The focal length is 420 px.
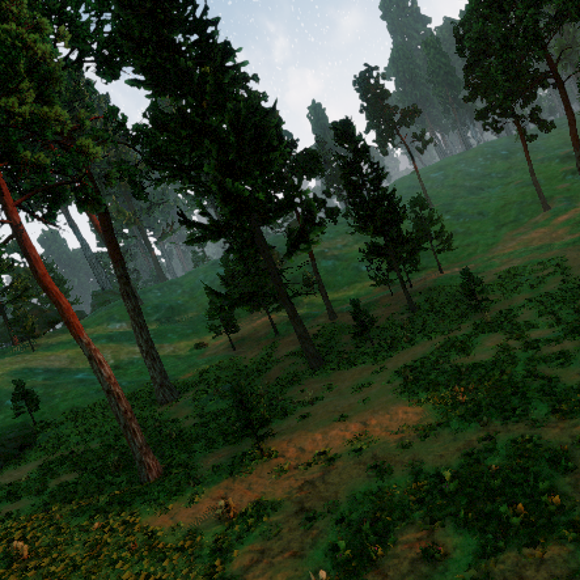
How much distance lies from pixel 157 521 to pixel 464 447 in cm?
1196

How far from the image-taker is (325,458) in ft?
56.1

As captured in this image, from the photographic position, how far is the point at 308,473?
16.6m

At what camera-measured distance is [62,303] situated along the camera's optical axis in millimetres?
19898

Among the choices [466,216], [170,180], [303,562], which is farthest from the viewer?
[466,216]

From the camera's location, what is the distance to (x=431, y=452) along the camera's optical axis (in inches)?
580

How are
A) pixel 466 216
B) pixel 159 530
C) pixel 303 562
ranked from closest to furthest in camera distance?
pixel 303 562
pixel 159 530
pixel 466 216

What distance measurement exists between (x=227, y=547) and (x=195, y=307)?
51818mm

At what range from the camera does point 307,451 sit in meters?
18.4

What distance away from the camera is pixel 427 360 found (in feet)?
77.2

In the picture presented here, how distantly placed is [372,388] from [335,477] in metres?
7.97

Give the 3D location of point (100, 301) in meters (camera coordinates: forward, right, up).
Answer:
(71.48, -30.32, -1.74)

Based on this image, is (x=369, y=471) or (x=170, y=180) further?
(x=170, y=180)

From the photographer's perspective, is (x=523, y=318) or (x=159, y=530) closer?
(x=159, y=530)

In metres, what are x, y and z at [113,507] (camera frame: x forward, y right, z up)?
(18.72, -7.28, -9.07)

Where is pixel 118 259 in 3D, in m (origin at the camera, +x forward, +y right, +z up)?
(31.40, -12.11, 2.24)

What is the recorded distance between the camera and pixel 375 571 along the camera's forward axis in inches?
422

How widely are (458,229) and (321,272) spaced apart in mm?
20005

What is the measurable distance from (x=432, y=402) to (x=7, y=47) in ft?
78.4

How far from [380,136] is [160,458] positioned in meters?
55.8

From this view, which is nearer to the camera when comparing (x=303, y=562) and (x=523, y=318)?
(x=303, y=562)

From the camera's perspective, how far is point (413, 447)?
1556 cm

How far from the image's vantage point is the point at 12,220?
19.8m
